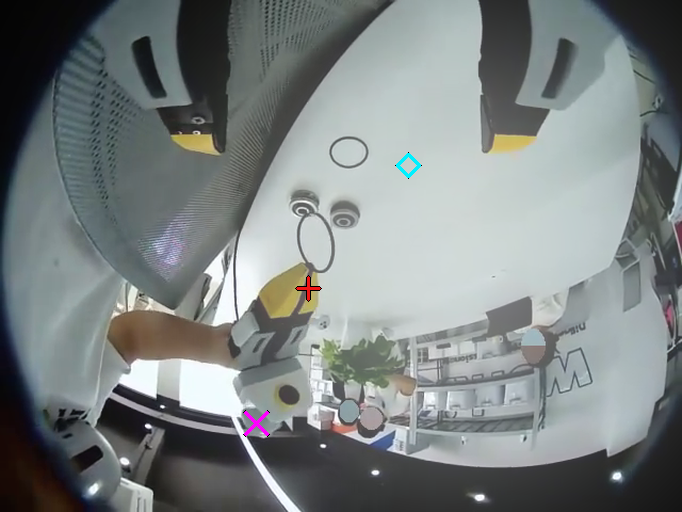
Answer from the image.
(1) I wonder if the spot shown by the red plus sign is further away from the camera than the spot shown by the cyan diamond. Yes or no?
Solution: no
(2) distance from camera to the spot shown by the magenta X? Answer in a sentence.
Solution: The distance between the lens and the spot shown by the magenta X is 16.7 centimetres.
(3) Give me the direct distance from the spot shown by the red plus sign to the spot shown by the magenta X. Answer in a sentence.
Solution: Between the spot shown by the red plus sign and the spot shown by the magenta X, the distance is 15.8 centimetres.
